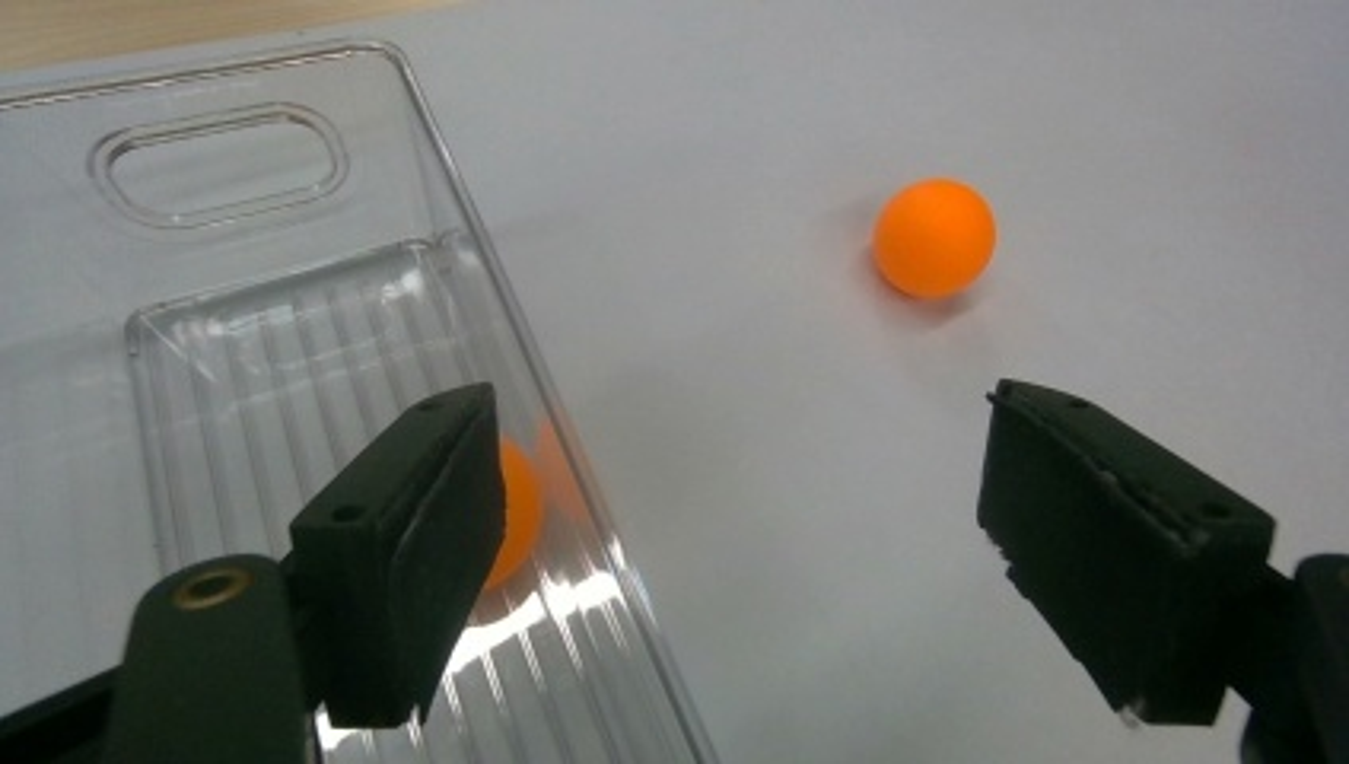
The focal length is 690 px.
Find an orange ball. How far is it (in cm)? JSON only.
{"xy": [933, 237], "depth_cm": 22.4}
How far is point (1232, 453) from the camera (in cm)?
23.6
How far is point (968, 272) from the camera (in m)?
0.228
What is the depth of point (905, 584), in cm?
19.9
